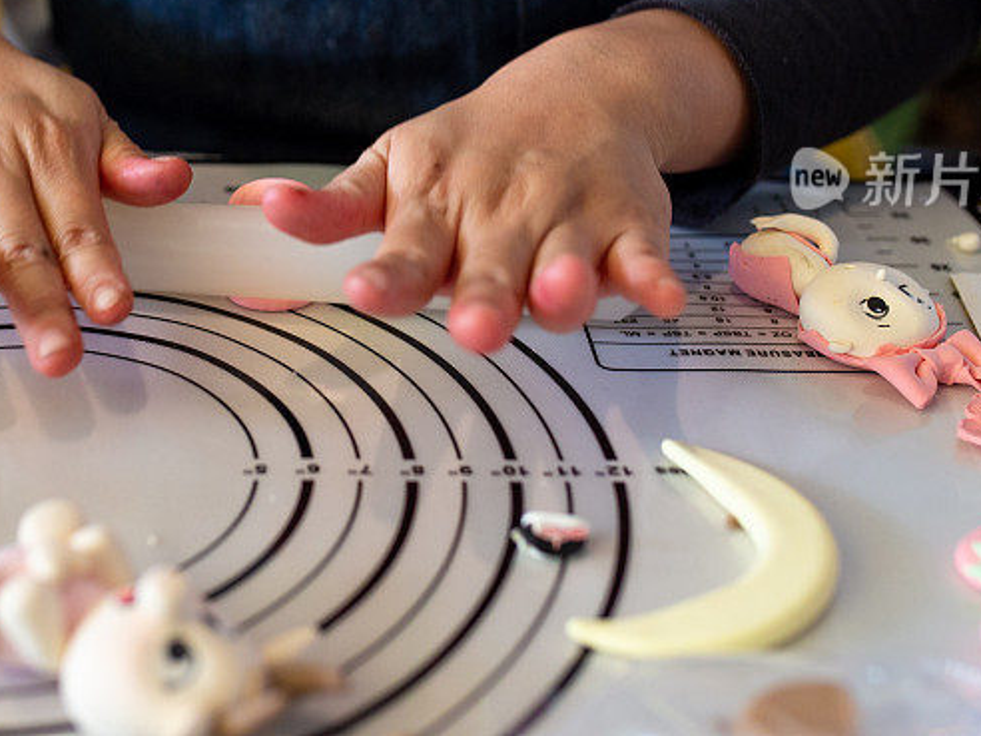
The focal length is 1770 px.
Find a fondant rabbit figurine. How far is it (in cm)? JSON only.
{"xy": [858, 310], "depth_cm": 51.5}
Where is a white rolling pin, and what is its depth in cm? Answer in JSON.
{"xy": [232, 256], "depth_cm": 53.0}
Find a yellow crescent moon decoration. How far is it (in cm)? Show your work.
Location: (748, 597)
Opposite edges: (625, 657), (810, 505)
Apparent size = √((810 - 625)² + (657 - 505)²) = 239 px
True size ≈ 5.5 cm
Distance = focal length × true size / apparent size = 1770 × 5.5 / 239 = 40.7 cm
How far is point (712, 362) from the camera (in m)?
0.510
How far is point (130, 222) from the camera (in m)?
0.537
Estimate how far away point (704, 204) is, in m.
0.601
